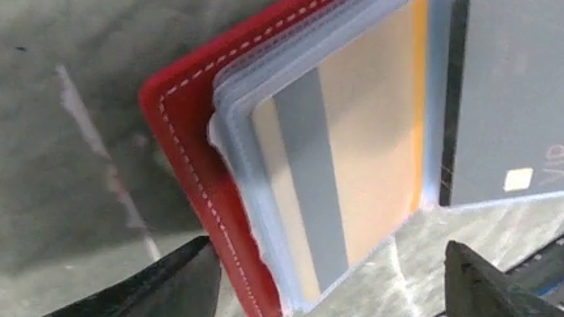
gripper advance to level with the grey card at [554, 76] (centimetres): 4
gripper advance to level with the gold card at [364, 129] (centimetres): 2
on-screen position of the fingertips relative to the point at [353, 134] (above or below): below
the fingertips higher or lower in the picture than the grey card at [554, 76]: lower
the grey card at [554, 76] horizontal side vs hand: right
